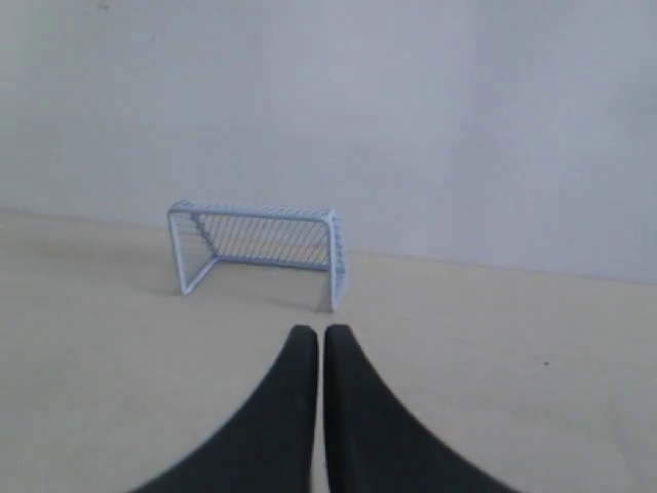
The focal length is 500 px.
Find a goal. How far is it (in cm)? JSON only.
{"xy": [262, 251], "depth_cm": 75.6}
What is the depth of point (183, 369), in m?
0.540
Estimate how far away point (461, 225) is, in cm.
68.9
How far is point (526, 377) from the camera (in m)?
0.512
